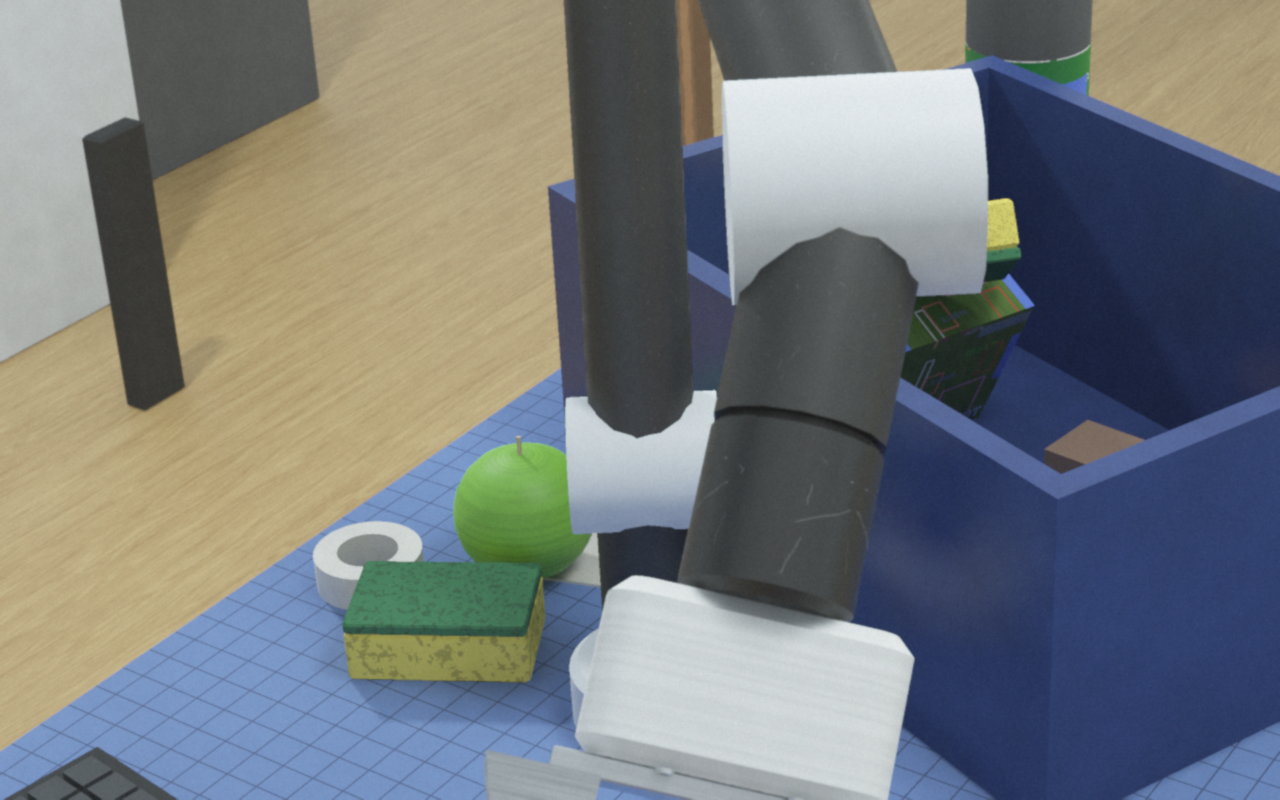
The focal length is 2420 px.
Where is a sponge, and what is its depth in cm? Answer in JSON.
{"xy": [445, 621], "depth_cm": 116.0}
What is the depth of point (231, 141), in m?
3.73
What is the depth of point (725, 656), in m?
0.61
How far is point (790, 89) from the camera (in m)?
0.64
